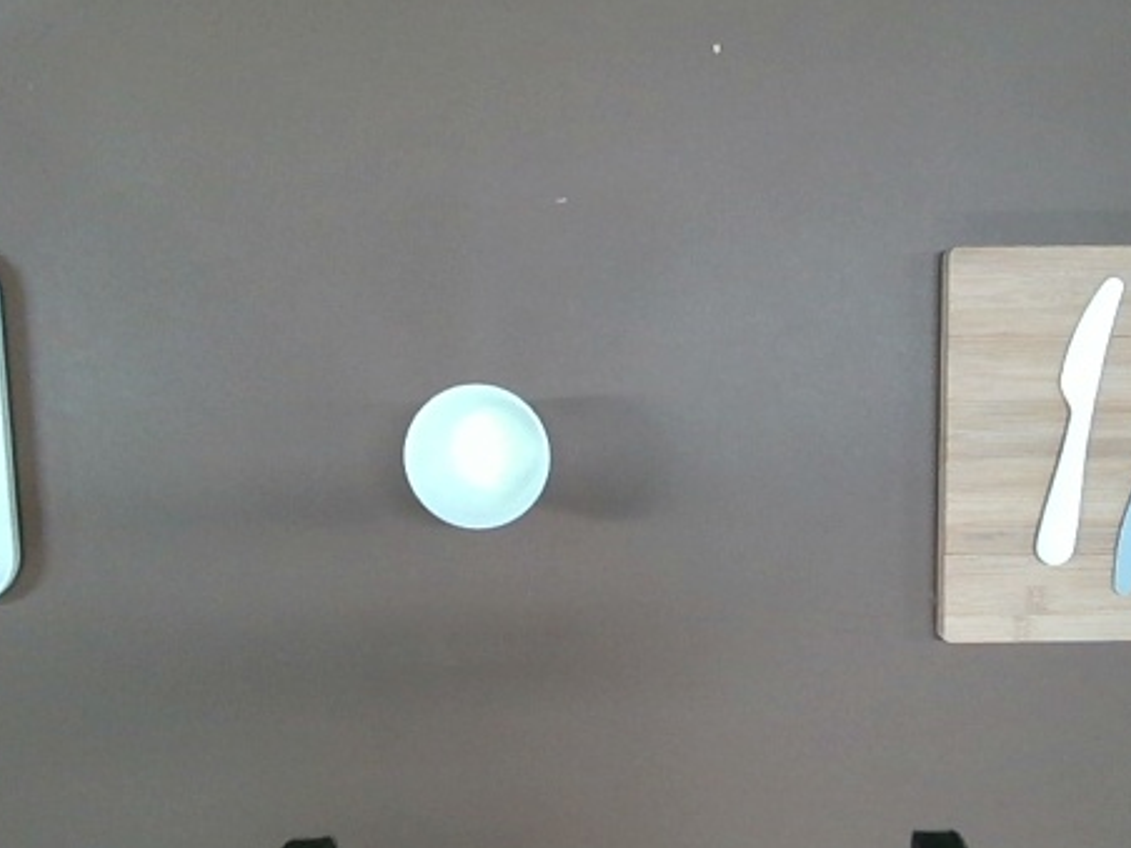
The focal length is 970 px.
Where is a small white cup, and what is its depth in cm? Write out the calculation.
Position in the image: (474, 444)
Edges: (426, 404), (530, 508)
Apparent span = √((530 − 426)² + (508 − 404)²) = 147 px
True span ≈ 7.7 cm
Distance = focal length × true span / apparent span = 970 × 7.7 / 147 = 50.8 cm
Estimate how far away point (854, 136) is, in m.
0.572
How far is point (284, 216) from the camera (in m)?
0.574
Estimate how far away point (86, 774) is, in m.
0.604
